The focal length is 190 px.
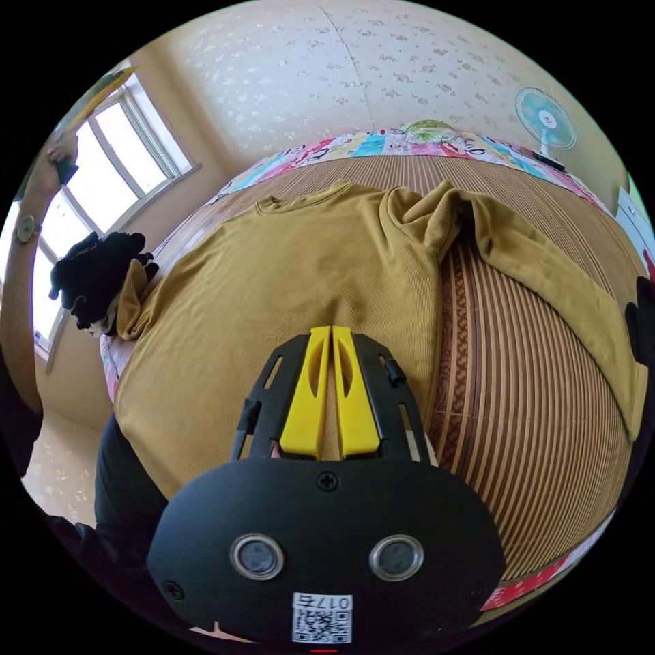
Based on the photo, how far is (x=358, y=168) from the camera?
0.399 m

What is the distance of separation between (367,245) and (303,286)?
8.8 cm

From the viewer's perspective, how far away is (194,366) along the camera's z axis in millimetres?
183

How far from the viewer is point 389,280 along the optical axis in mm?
170

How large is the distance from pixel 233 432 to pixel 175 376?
0.119 meters

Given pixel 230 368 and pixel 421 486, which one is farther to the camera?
pixel 230 368

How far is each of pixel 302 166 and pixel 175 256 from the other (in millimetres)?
584

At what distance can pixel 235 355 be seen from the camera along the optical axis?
17.4cm

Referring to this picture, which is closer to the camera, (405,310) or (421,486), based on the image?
(421,486)

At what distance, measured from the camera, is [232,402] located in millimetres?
149

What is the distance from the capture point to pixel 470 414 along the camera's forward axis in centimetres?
10.3

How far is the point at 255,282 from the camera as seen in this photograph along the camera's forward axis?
22.2 cm

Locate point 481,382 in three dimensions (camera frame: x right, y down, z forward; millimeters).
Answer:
(113, 36, 111)

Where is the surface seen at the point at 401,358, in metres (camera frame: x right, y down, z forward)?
(0.054, 0.018, 0.133)

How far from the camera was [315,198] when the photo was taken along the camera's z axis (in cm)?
29.3

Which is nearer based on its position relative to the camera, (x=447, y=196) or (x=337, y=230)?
(x=447, y=196)

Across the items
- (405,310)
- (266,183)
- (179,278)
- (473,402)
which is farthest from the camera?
(266,183)

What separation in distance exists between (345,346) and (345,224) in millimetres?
203

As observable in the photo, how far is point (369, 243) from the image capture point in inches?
7.99

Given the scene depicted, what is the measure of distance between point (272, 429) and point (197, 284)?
31.2 centimetres

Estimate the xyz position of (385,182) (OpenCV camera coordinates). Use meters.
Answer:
(0.119, -0.315, 0.315)

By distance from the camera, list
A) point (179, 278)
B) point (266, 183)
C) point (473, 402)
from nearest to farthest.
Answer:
point (473, 402)
point (179, 278)
point (266, 183)

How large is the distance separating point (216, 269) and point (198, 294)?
0.053 meters
